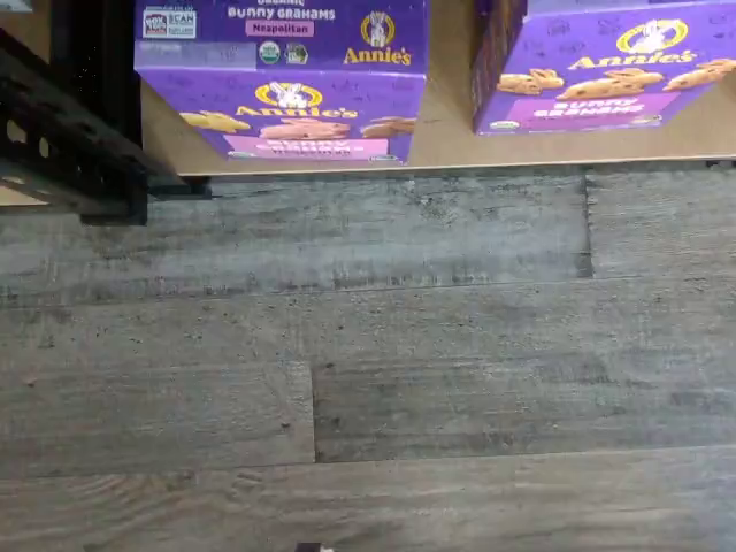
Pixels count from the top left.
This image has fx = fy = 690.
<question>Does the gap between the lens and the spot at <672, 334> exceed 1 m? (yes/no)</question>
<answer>No</answer>
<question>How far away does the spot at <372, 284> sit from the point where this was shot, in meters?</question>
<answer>0.587 m</answer>
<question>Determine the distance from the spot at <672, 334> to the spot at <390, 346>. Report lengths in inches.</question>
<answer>9.2 in</answer>
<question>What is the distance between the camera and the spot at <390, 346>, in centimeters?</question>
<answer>58.2 cm</answer>
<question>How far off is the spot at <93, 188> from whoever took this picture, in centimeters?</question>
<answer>49.4 cm</answer>
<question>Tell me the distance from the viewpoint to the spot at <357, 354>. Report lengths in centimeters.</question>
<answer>58.2 cm</answer>
